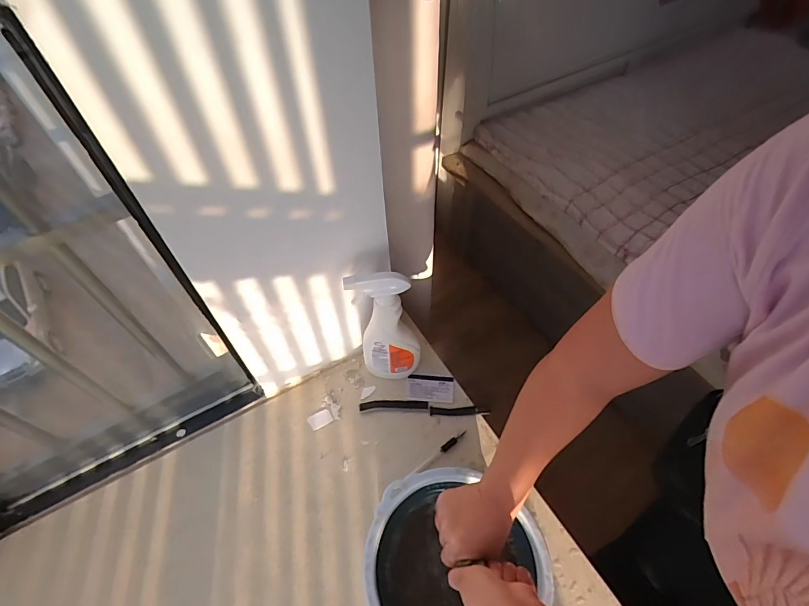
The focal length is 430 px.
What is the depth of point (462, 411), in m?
0.74
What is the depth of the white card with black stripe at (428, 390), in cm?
77.2
